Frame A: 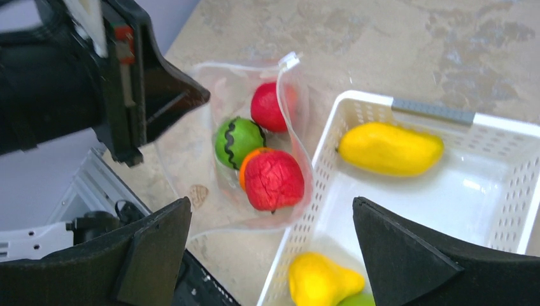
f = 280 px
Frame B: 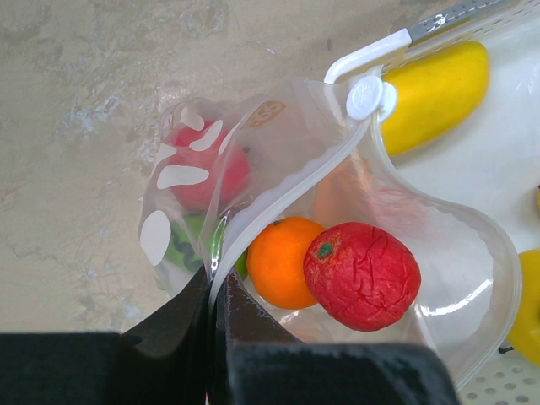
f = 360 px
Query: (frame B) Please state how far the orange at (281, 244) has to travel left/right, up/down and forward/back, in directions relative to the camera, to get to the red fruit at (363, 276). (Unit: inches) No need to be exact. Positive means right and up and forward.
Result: (2, 0, -2)
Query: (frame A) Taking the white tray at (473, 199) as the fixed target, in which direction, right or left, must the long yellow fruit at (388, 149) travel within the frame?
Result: right
